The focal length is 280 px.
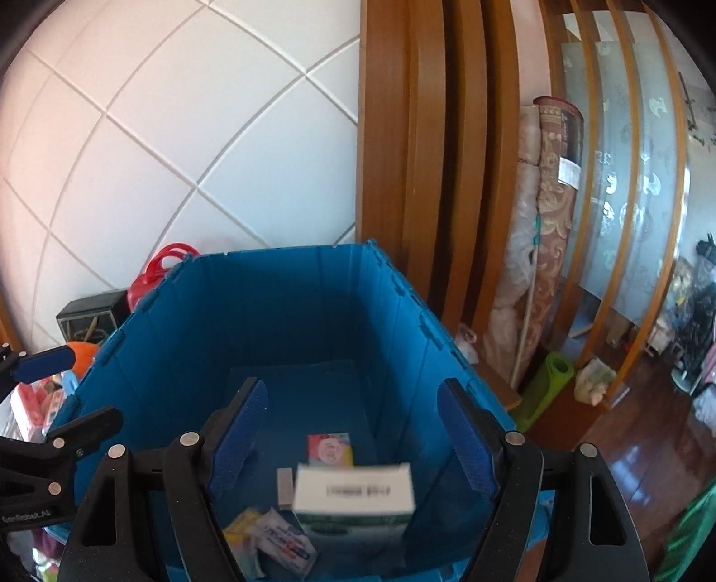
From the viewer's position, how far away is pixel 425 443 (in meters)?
0.268

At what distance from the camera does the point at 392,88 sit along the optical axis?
0.549 meters

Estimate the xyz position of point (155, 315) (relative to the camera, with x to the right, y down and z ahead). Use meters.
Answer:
(-0.297, 0.032, 0.332)

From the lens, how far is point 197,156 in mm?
577

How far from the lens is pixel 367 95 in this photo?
1.782 ft

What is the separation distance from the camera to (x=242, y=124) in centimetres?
58.3

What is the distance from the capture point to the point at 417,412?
0.983 ft

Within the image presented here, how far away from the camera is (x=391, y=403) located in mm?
389

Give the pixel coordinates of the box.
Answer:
(356, 493)

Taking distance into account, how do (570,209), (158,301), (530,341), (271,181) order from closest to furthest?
1. (158,301)
2. (271,181)
3. (570,209)
4. (530,341)

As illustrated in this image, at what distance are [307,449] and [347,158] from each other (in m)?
0.703

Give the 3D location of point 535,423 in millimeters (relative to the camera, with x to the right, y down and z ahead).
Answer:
(895, 644, 1072)

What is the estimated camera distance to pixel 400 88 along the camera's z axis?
1.816 ft

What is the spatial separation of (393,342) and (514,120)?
2.448 ft

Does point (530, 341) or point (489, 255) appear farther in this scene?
point (530, 341)

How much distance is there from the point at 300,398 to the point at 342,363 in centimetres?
14.8

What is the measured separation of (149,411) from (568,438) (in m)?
1.543

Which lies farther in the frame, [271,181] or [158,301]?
[271,181]
